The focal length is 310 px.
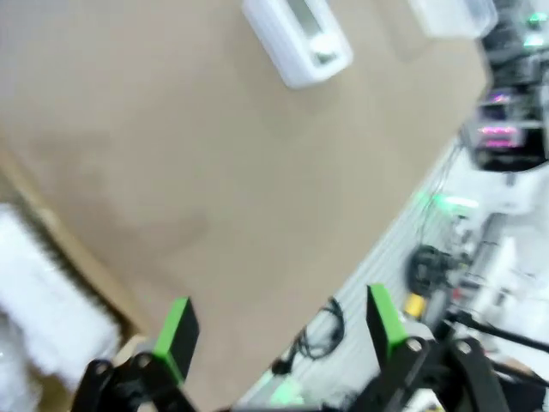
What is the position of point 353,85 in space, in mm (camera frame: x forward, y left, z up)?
(410, -108, 178)

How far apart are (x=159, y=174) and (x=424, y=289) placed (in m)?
0.740

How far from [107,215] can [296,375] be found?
52.0cm

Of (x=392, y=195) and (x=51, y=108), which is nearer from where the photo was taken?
(x=51, y=108)

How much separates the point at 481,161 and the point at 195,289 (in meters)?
3.091

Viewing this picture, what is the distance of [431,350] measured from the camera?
3.52 inches

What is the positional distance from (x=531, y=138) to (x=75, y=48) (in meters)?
3.100

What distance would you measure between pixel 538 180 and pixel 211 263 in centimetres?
79.0

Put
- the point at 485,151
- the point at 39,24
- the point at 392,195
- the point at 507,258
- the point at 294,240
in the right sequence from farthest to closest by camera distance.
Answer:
the point at 485,151
the point at 507,258
the point at 392,195
the point at 294,240
the point at 39,24

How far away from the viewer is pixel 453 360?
0.083 m

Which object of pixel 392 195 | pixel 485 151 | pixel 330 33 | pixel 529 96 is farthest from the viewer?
pixel 485 151

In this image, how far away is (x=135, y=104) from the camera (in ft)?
0.883

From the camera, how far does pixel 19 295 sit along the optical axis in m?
0.161

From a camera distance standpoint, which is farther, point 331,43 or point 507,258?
point 507,258

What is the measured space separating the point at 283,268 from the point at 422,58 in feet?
1.496

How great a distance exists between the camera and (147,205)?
28.9cm

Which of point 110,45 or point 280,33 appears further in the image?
point 280,33

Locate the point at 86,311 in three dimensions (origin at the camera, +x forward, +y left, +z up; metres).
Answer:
(0.197, 0.145, -0.076)

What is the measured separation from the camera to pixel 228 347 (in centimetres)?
35.7

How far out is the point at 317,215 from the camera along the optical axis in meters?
0.404

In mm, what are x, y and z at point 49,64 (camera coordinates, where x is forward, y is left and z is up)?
(215, 217, 139)

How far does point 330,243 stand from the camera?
42.2 cm

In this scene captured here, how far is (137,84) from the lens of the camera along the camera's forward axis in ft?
0.875
